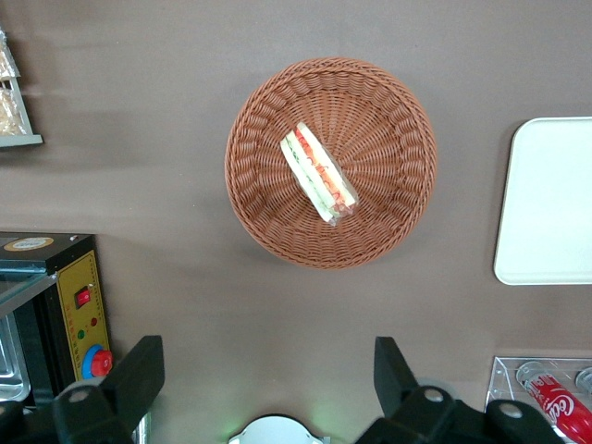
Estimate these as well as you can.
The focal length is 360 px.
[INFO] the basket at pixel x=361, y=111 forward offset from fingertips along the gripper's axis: 37.8cm
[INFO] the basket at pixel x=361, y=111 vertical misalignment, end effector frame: 15.7cm up
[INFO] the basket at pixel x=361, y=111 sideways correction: 10.4cm to the right
